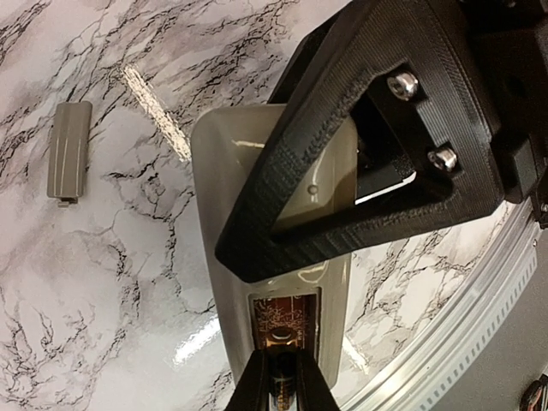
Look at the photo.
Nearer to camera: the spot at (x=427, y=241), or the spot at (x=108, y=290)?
the spot at (x=108, y=290)

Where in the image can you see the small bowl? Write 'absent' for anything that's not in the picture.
absent

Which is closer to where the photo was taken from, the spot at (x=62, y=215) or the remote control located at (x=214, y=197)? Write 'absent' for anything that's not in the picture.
the remote control located at (x=214, y=197)

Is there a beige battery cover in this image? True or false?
true

